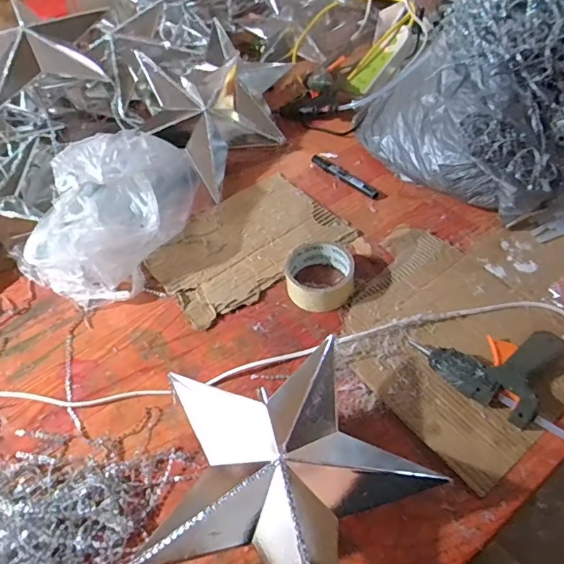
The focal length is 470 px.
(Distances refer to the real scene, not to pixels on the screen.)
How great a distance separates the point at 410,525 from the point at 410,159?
0.473m

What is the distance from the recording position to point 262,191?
2.377ft

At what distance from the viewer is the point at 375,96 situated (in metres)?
0.823

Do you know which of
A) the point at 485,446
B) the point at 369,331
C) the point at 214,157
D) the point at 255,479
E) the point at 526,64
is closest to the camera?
the point at 255,479

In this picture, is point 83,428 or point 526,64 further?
point 526,64

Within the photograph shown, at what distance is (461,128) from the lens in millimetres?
614

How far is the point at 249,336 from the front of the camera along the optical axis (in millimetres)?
569

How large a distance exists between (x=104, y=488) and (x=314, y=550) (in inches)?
8.70

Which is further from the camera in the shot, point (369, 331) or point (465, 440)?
point (369, 331)

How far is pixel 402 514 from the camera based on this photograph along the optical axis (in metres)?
0.436

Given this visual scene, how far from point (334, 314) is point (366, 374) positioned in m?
0.091

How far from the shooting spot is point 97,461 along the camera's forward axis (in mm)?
482

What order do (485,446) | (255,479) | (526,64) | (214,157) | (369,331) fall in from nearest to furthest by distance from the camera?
(255,479) < (485,446) < (369,331) < (526,64) < (214,157)

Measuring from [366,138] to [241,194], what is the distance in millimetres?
225

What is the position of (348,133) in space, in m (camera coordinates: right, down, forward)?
(0.115, -0.256, 0.811)

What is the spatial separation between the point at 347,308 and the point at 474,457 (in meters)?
0.214

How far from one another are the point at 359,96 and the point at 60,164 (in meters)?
0.539

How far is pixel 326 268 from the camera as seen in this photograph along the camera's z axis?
63.1cm

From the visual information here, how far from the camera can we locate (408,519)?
1.420 feet

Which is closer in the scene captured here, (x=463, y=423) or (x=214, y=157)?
(x=463, y=423)

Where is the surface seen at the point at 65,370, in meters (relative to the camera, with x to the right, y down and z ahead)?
(-0.258, 0.106, 0.561)

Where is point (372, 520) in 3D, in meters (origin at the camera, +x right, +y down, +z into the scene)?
(0.084, 0.221, 0.436)

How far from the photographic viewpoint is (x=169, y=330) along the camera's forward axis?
0.581 m
